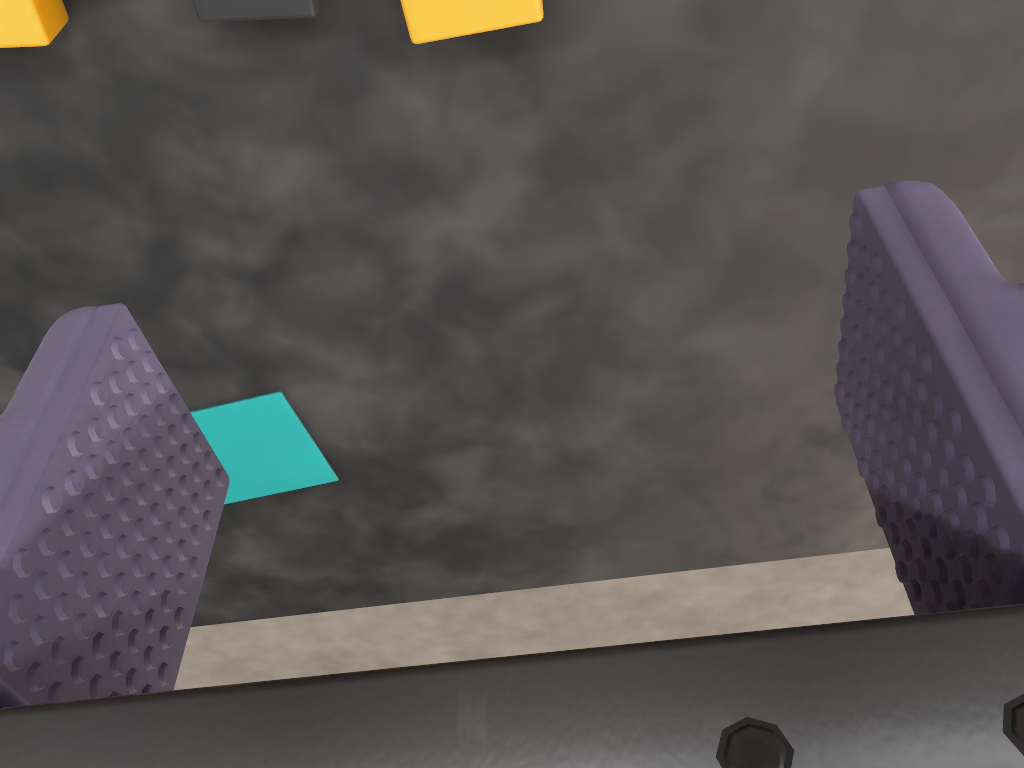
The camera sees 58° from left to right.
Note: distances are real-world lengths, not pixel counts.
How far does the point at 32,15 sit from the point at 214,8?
5.9 centimetres

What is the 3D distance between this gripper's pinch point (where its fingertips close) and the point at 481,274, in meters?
0.276

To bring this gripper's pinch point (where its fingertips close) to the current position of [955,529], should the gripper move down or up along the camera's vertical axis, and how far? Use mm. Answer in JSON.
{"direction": "down", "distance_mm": 19}

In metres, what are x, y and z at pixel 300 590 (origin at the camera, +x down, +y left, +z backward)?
(0.128, 0.131, -0.572)

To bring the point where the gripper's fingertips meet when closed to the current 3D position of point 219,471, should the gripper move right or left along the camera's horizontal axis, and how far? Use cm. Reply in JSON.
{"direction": "left", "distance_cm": 4.4}

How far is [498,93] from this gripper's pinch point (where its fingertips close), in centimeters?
23.8

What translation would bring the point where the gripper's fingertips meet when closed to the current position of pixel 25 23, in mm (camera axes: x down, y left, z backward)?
(-114, 158, -172)

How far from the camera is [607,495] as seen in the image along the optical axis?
511mm

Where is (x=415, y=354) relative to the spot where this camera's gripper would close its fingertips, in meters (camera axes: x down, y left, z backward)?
(-0.010, 0.044, -0.305)

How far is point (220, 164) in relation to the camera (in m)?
0.365

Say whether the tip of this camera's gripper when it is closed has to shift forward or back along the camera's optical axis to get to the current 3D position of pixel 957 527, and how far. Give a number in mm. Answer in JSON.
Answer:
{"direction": "back", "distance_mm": 39}

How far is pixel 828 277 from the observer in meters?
0.408

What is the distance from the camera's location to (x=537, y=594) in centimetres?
218.0

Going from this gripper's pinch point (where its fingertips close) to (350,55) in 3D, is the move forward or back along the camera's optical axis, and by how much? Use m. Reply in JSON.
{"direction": "forward", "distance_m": 0.203}

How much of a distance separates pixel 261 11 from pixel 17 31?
0.081 m

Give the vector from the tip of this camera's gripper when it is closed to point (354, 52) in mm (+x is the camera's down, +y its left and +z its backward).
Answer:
(-116, 55, -203)

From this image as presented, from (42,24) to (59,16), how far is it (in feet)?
0.043

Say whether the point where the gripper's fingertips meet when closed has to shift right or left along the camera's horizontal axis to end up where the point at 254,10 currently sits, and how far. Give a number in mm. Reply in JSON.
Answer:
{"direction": "left", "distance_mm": 83}

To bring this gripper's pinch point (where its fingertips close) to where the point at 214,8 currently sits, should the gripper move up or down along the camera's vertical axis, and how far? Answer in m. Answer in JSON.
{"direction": "up", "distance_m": 0.119}

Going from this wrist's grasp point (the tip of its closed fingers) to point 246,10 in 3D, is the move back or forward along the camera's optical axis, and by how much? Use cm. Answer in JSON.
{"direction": "forward", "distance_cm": 17.3}
